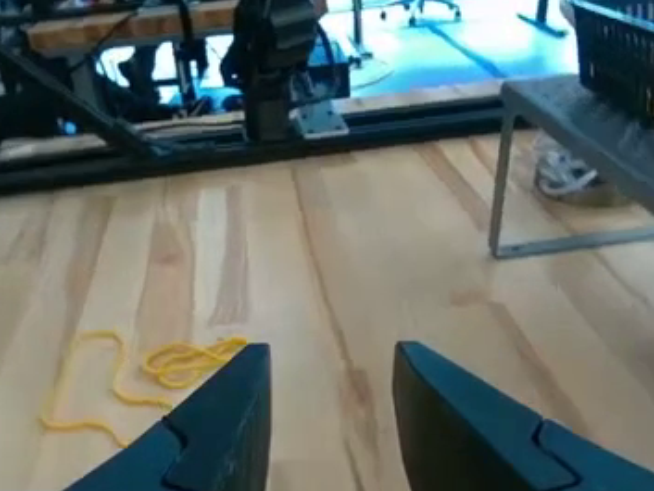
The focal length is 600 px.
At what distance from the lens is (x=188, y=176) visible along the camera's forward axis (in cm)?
65.6

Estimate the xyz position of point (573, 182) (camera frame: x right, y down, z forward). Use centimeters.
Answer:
(21.1, -5.4, 53.3)

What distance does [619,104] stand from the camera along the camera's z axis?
0.356 metres

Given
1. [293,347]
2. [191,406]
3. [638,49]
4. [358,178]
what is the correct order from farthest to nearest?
[358,178] → [293,347] → [638,49] → [191,406]

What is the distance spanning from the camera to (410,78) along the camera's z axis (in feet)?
10.961

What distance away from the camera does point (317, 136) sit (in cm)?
67.0

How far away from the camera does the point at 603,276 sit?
17.74 inches

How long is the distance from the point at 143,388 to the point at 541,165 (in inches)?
16.22

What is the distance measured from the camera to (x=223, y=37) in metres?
1.551

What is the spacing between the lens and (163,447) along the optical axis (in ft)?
0.213

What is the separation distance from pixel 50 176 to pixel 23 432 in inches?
14.56

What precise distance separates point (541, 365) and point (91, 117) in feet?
1.619

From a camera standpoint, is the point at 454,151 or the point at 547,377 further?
the point at 454,151

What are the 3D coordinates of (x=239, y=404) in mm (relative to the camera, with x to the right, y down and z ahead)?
(-11, 21, 77)

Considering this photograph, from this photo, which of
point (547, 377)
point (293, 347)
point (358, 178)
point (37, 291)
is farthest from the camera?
point (358, 178)

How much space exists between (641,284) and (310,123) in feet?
1.277

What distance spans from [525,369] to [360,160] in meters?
0.340

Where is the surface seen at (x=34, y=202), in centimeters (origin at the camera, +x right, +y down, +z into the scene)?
(-31.3, -4.6, 62.5)

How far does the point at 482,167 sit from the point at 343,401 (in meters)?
0.347

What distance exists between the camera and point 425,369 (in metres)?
0.094

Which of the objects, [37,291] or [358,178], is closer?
[37,291]

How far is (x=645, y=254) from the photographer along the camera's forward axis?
0.471m

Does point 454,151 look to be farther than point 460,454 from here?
Yes
